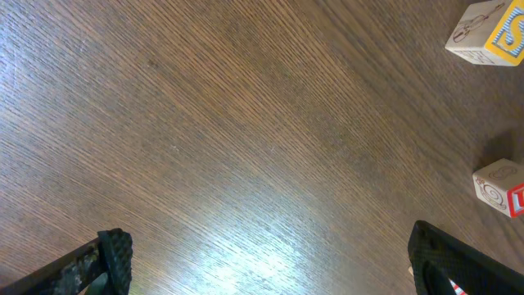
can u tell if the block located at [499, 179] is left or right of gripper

Right

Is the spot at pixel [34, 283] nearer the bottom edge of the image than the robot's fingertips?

Yes

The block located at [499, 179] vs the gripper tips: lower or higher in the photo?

Higher

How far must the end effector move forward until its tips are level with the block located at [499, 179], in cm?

Roughly 10.8 cm

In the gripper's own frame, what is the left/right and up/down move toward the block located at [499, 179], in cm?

Right: 19.1 cm / down: 4.3 cm

